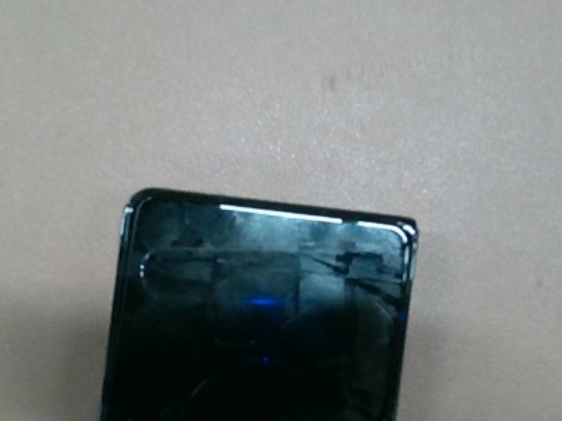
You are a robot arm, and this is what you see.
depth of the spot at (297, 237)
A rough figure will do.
13 cm
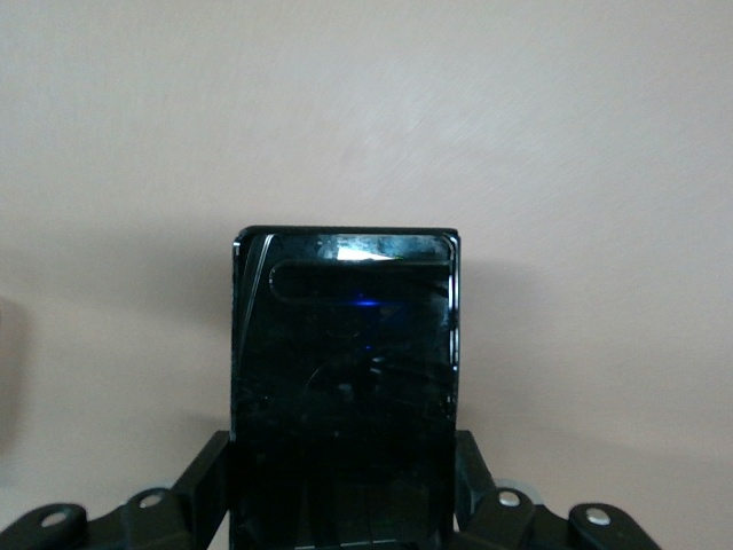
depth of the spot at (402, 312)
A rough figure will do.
13 cm
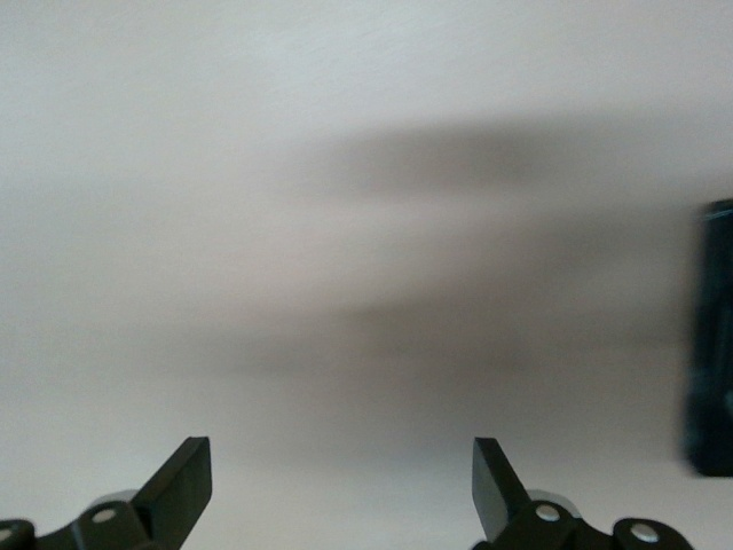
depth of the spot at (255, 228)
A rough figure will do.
24 cm
